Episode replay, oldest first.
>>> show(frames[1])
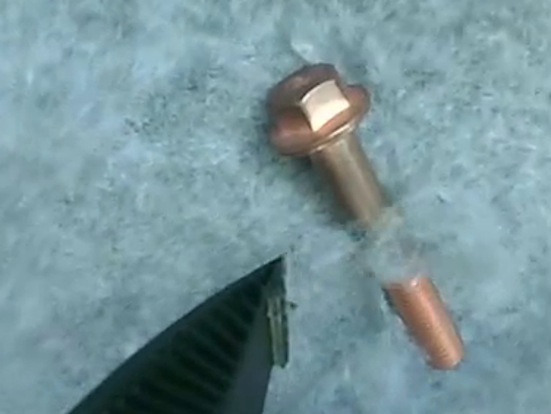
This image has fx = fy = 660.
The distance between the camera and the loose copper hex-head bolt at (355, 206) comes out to 12.7 cm.
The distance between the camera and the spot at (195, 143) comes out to 13.3 cm.
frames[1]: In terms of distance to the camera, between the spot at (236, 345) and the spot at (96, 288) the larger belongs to the spot at (96, 288).
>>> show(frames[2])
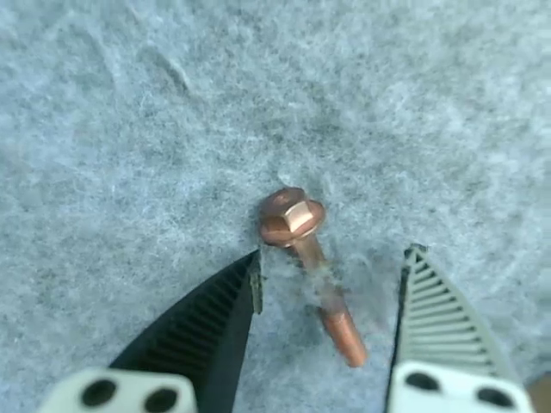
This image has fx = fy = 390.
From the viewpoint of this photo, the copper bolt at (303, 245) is 11.5 cm away.
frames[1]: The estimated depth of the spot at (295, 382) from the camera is 15.8 cm.
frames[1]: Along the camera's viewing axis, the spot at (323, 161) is 12.2 cm out.
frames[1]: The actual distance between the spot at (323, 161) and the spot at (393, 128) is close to 1.8 cm.
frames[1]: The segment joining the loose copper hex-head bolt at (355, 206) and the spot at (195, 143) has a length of 3.5 cm.
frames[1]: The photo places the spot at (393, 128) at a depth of 13.0 cm.
